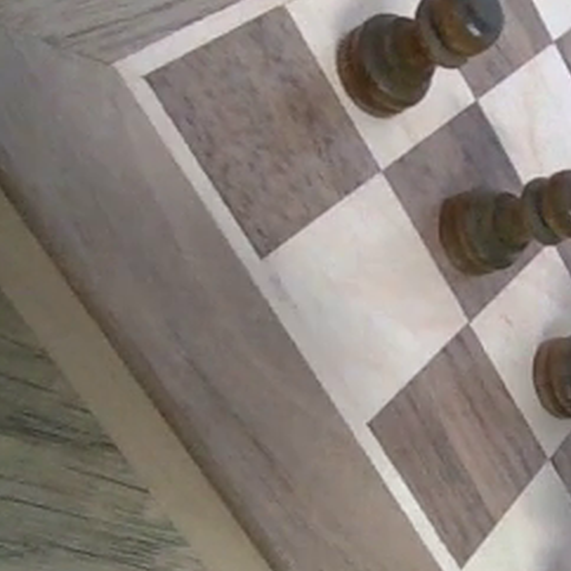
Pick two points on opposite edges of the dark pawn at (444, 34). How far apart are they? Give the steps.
Actual size ≈ 2.8 cm
Edge pixels: (346, 84), (502, 6)
Apparent size = sqrt((502 - 346)^2 + (84 - 6)^2) = 174 px
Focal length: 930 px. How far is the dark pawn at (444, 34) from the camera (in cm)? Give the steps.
Distance from the camera = focal length * actual size / apparent size = 930 * 2.8 / 174 = 15.0 cm
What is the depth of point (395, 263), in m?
0.15
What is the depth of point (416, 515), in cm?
15.1
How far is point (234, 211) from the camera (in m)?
0.14
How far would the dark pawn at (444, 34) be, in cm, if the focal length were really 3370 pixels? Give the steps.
Distance from the camera = focal length * actual size / apparent size = 3370 * 2.8 / 174 = 54.2 cm
